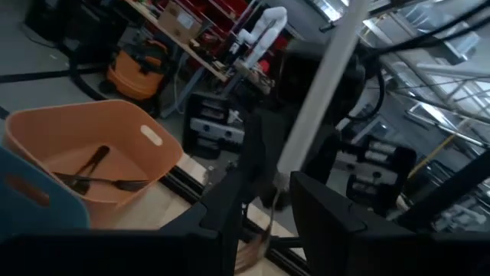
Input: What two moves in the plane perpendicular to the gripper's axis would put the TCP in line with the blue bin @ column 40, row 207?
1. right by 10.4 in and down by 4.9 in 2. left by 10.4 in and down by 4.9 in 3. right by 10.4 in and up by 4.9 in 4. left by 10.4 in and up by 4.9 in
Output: 2
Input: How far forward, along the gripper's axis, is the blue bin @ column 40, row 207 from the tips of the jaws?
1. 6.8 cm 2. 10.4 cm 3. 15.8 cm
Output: 3
